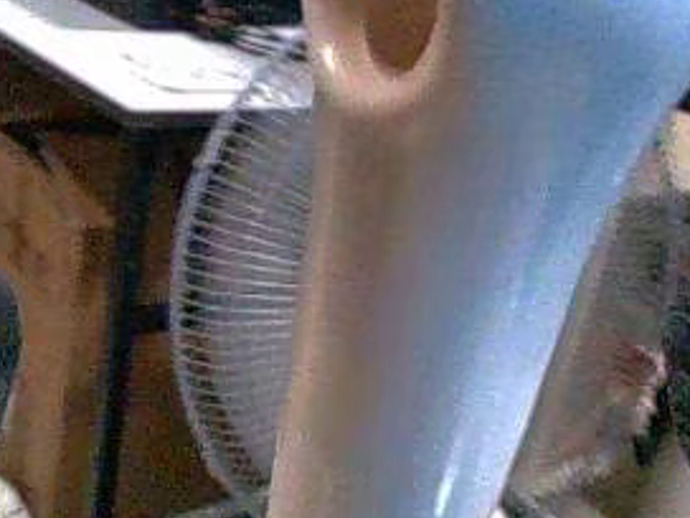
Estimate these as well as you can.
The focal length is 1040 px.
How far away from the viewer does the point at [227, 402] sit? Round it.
76 cm
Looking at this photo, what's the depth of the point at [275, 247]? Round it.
75 cm
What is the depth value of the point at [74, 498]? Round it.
114 cm
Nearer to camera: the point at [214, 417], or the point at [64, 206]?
the point at [214, 417]
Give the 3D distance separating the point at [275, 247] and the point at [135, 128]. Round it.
22 cm
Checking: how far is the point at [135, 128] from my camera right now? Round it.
89 cm
